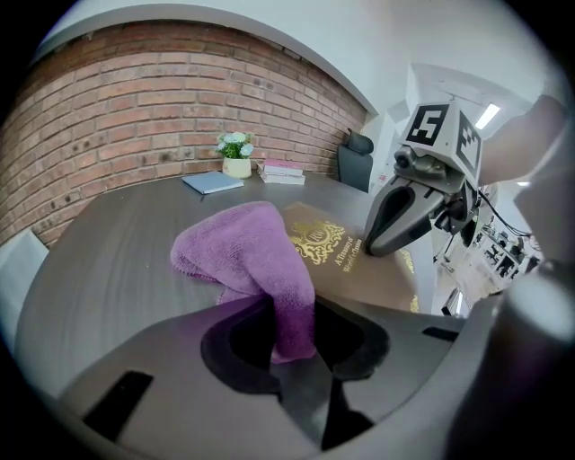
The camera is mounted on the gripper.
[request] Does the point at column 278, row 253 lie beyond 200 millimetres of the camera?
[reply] No
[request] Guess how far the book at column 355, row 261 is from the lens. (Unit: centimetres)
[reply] Around 14.1 centimetres
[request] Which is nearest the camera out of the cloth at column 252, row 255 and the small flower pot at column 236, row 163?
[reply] The cloth
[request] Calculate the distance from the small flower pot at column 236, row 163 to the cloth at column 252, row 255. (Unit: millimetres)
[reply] Around 500 millimetres
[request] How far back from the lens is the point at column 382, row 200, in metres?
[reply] Around 0.167 metres
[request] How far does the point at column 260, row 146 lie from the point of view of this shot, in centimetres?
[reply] Around 63.2 centimetres
